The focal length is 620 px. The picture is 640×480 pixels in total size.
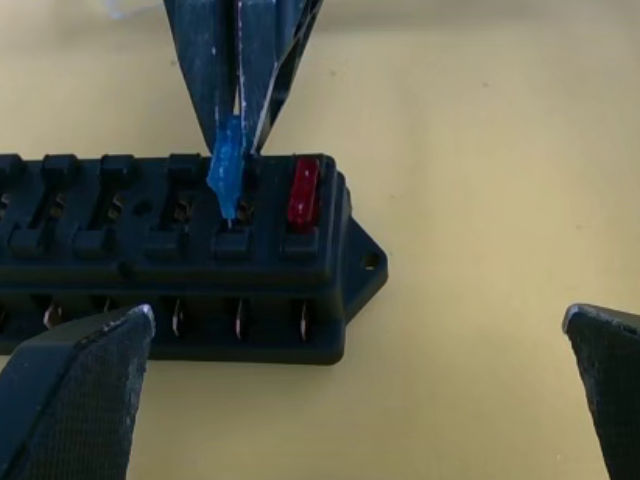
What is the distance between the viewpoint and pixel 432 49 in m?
0.226

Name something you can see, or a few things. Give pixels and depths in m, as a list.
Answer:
- seated red fuse [301,194]: 0.142 m

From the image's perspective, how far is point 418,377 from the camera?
0.148 m

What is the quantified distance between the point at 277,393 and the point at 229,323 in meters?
0.021

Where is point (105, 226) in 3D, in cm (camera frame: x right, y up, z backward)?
(-5.2, 0.3, -14.9)

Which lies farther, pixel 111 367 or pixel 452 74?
pixel 452 74

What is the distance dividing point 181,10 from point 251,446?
0.101 m

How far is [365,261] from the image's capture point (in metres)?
0.167

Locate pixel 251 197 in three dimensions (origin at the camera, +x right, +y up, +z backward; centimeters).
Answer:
(-1.6, 1.0, -14.8)

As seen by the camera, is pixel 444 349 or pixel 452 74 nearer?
pixel 444 349

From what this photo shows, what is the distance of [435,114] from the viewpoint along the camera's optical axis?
20.4 centimetres

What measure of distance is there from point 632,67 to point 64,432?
0.721 ft

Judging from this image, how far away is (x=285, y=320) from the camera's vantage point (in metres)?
0.148

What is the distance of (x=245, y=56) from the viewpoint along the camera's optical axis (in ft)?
0.460

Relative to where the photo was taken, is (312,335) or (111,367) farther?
(312,335)

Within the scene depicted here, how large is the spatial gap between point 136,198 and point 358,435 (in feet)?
0.260

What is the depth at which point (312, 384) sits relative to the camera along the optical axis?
15.0 centimetres

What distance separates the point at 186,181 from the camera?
152mm
